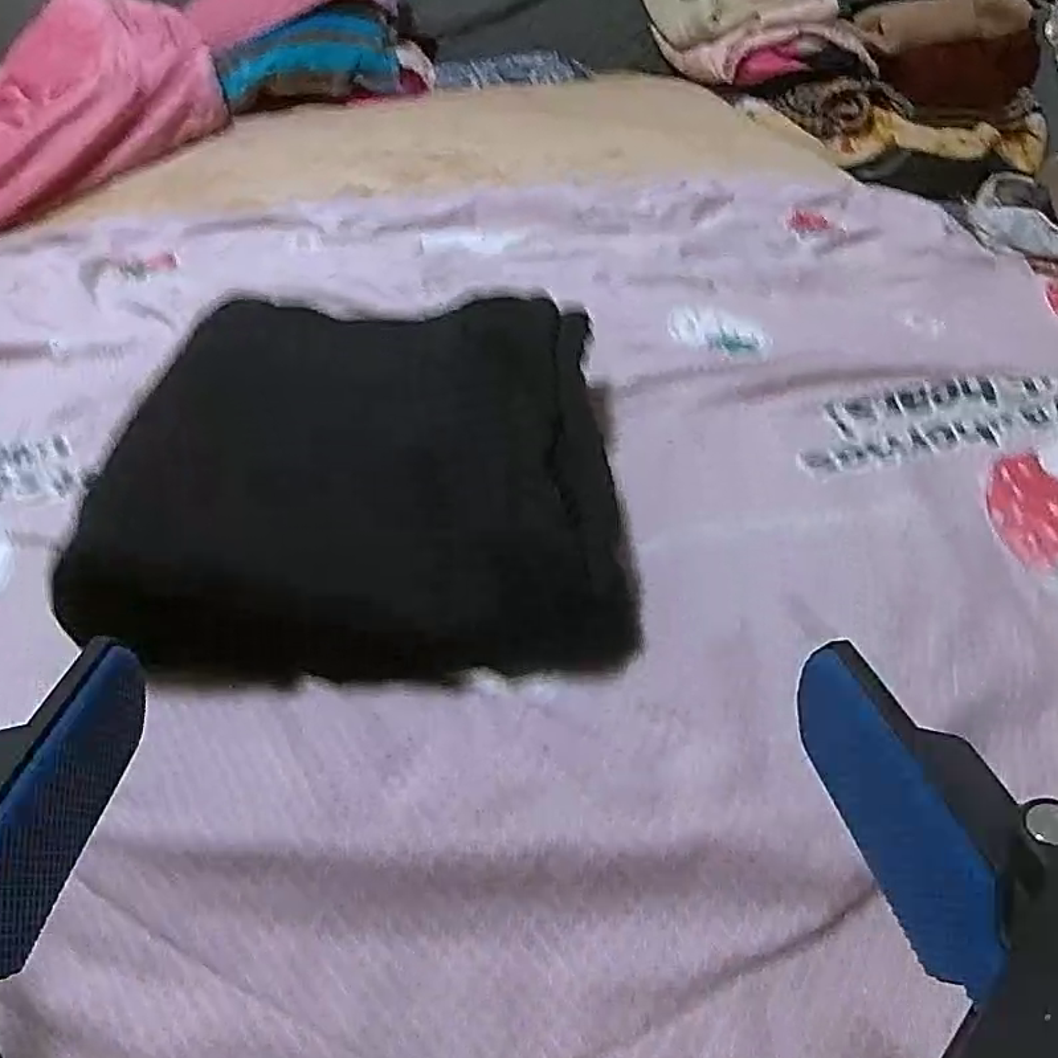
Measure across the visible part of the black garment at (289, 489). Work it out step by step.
True size ≈ 19.1 cm
Edge pixels: (88, 492), (613, 486)
Apparent size = √((613 − 88)² + (492 − 486)²) = 525 px
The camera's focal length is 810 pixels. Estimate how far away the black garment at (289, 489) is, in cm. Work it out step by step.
Distance from the camera = focal length × true size / apparent size = 810 × 19.1 / 525 = 29.5 cm
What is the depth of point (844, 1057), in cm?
13.1
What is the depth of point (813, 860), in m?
0.18
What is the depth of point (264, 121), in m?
1.56
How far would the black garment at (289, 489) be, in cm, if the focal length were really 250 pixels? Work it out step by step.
Distance from the camera = focal length × true size / apparent size = 250 × 19.1 / 525 = 9.1 cm
